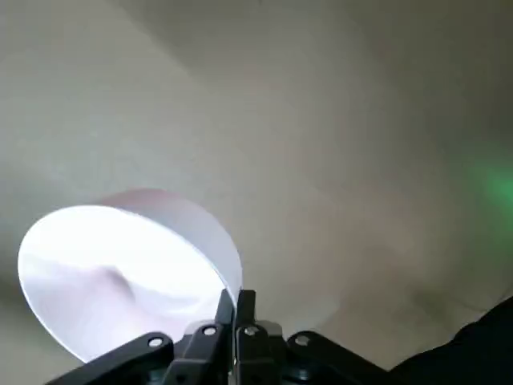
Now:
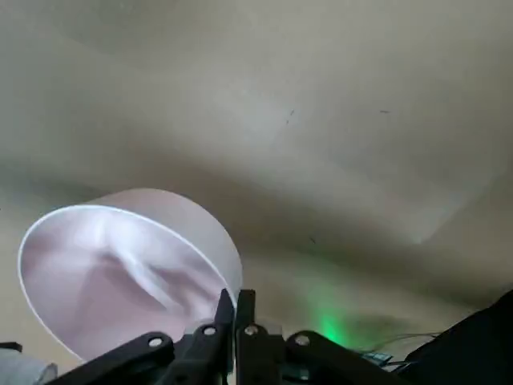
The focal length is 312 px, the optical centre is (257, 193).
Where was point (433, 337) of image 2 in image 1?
out of view
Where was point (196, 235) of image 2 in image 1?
moved
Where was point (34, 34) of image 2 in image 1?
out of view
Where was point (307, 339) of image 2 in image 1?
on the gripper
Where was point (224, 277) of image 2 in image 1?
moved
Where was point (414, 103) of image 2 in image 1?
[262, 263]
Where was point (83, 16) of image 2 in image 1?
[23, 176]
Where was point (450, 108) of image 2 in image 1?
[288, 269]
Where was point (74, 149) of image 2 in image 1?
out of view
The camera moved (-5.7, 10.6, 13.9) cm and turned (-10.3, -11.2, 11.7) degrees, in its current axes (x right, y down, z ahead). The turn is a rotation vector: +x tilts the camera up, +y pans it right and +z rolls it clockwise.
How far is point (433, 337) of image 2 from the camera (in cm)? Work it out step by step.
Match in image 1: out of view, so can't triangulate
Depth by eye ≈ 71.8 cm
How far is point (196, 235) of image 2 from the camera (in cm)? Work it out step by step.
Match in image 1: it moved, so can't triangulate
Depth by eye ≈ 13.0 cm
